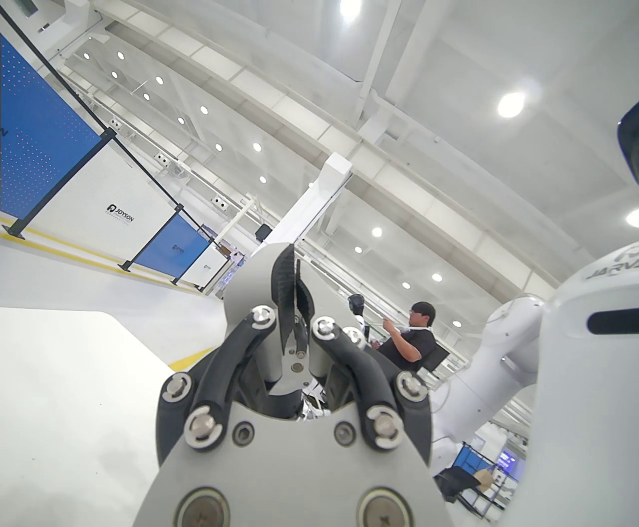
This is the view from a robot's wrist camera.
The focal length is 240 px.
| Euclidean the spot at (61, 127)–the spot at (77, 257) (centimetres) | 125 |
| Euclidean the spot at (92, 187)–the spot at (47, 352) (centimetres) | 247 |
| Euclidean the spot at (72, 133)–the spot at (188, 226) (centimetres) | 208 |
